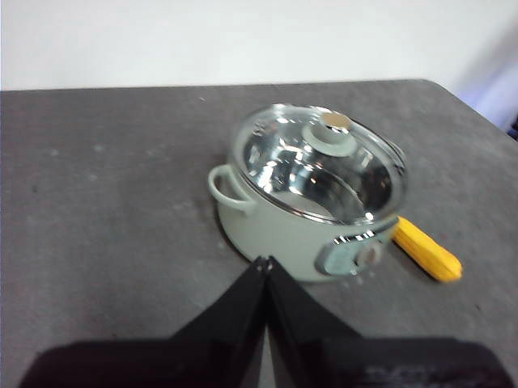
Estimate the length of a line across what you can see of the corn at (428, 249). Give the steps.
Real size ≈ 4.3 cm
Endpoints: (417, 264), (435, 241)
Apparent size = sqrt((435 - 417)^2 + (264 - 241)^2) = 29 px
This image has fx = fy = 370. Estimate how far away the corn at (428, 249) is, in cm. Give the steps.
Depth = focal length * real size / apparent size = 370 * 4.3 / 29 = 54.9 cm
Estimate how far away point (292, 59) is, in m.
0.889
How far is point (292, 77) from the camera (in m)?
0.927
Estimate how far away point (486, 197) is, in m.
0.723
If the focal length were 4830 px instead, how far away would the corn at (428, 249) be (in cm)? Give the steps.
Depth = focal length * real size / apparent size = 4830 * 4.3 / 29 = 716.2 cm
